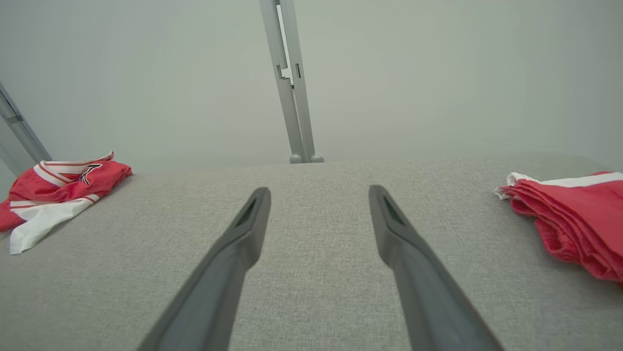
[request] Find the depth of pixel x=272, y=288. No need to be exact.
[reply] 23 centimetres
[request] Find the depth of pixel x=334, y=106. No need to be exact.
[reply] 68 centimetres
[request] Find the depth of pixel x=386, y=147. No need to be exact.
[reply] 72 centimetres
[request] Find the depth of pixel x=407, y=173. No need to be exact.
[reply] 37 centimetres
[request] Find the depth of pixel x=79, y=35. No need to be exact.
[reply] 67 centimetres
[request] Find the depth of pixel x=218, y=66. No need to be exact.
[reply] 67 centimetres
